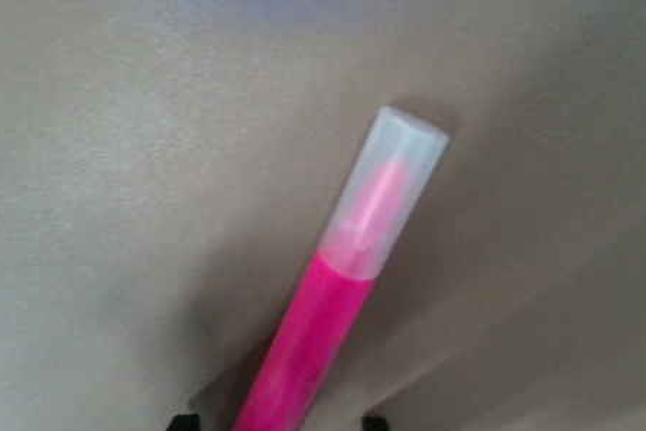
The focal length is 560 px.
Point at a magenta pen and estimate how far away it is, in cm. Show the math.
Pixel: (304, 368)
Edges: (284, 318), (340, 345)
Size in pixels = √((340 - 284)² + (345 - 318)²) = 62 px
True size ≈ 1.5 cm
Depth = focal length × true size / size in pixels = 560 × 1.5 / 62 = 13.5 cm
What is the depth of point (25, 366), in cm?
15.6
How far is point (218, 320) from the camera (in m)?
0.146
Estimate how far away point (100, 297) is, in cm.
14.6
